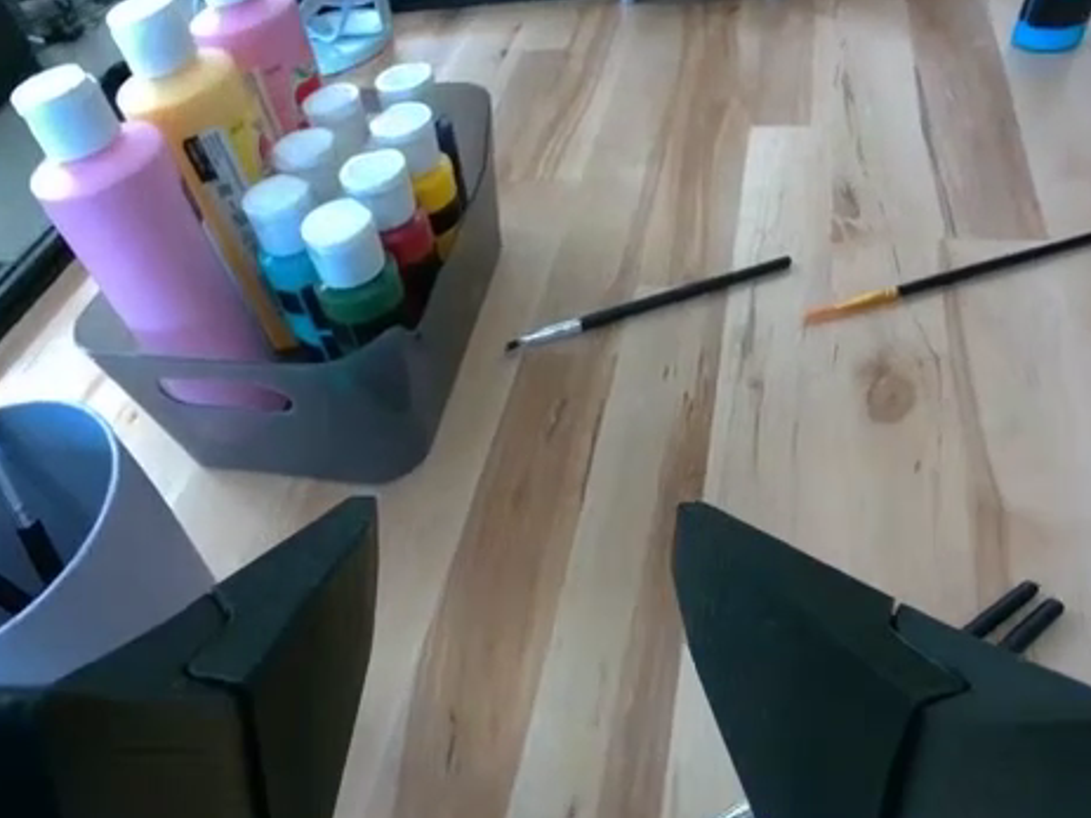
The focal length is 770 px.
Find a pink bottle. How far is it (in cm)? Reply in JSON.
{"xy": [107, 185], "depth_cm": 25.8}
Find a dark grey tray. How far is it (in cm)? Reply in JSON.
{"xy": [359, 423], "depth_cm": 29.3}
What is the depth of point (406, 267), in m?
0.312
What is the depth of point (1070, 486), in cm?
26.1
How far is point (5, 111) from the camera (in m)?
3.143
